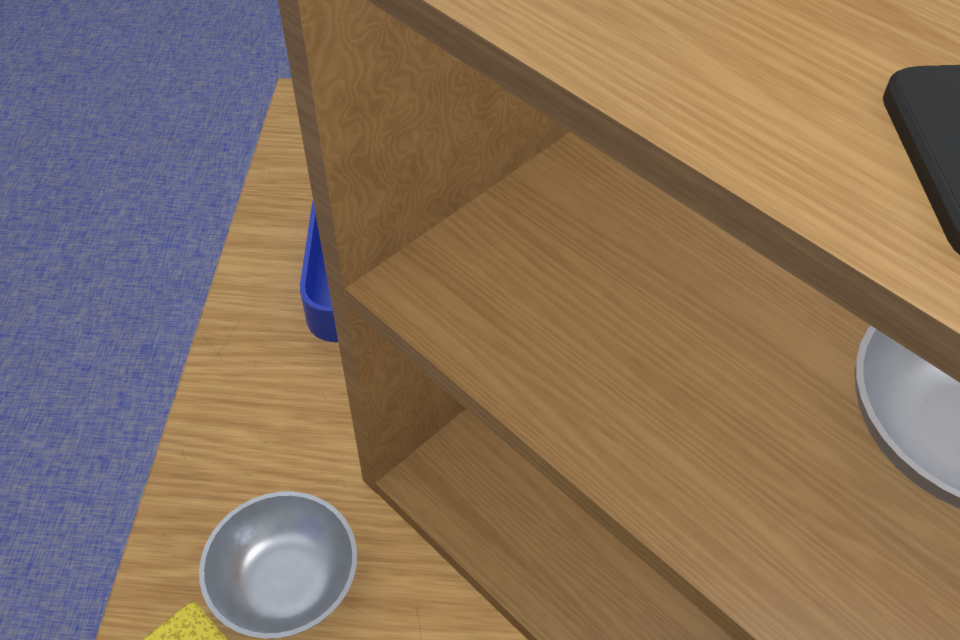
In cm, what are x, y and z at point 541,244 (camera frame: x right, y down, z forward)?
(3.2, -3.9, 51.4)

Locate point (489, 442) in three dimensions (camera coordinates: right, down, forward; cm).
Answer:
(0.6, 8.3, 67.0)

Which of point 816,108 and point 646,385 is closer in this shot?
point 816,108

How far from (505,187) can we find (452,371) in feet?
0.412

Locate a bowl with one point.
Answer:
(278,565)

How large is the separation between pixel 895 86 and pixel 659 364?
0.706 feet

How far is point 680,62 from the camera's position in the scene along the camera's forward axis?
0.290 meters

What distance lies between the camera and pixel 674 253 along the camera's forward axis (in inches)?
20.09

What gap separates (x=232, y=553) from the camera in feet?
2.037

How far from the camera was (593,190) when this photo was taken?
53.9 centimetres

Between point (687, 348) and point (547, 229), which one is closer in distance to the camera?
point (687, 348)

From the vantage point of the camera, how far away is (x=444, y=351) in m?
0.471

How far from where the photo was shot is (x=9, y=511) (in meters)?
1.358

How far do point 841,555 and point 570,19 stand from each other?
0.813ft

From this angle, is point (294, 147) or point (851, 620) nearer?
point (851, 620)

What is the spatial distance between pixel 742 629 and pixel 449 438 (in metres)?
0.312

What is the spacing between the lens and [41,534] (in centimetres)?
133.7

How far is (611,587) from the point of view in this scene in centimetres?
60.7
